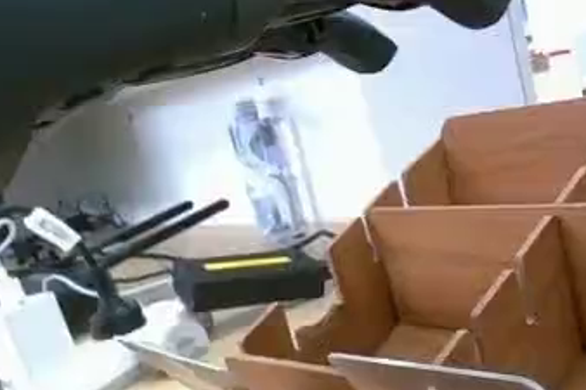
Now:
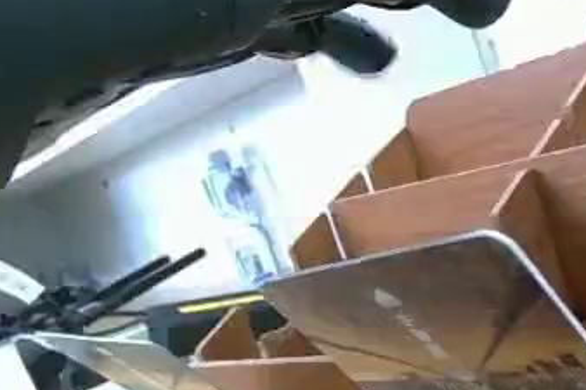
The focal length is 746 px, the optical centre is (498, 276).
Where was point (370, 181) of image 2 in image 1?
[404, 190]
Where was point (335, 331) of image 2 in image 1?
out of view
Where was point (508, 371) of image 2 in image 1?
out of view
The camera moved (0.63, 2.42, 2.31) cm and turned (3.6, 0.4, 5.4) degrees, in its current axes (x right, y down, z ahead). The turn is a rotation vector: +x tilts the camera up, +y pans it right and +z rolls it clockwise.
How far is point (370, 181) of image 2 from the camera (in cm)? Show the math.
Match in image 1: (404, 190)
Lens distortion: small
Without the rotation = (404, 190) rotated by (-3.6, -0.4, -5.4) degrees = (394, 247)
Disparity in y = 247 - 181 = 66 px
Pixels from centre = 247 - 276 = -29 px
Depth = (focal length * move down - pixels from centre * move ahead) / disparity = (746 * 2.42 - (-29) * 2.31) / 66 = (1805.32 - (-66.99)) / 66 = 1872.31 / 66 = 28.4 cm
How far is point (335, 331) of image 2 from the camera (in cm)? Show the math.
Match in image 1: out of view, so can't triangulate
Estimated depth ~ 10.6 cm
